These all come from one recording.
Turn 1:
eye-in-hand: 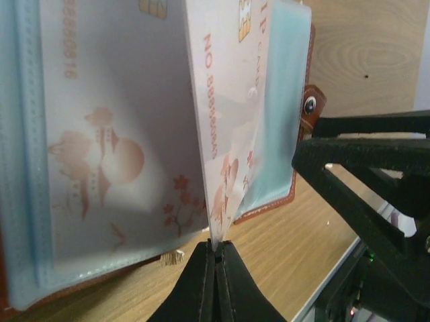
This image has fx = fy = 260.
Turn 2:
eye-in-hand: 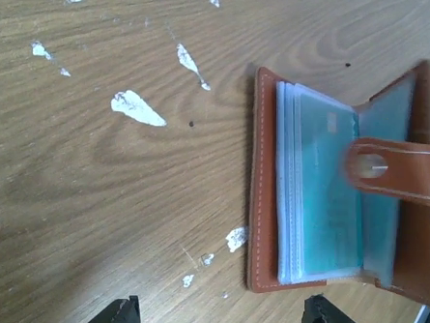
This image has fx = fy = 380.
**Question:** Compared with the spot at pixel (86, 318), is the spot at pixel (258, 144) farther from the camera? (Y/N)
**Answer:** Y

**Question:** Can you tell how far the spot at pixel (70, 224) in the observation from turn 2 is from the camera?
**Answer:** 12.2 cm

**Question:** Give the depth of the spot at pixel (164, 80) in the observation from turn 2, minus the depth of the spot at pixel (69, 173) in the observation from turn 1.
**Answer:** 8.9 cm

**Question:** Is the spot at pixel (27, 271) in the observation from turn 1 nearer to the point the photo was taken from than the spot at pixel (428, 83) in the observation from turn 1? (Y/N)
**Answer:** Y

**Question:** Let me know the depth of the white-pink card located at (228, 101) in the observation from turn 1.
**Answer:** 8.0 cm

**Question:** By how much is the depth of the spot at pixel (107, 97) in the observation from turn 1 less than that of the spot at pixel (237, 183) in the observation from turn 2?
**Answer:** 10.3 cm

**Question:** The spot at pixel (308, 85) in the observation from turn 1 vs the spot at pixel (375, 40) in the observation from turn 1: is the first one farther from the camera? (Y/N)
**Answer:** N

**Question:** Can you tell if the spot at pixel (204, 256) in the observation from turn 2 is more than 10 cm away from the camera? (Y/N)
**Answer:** Y

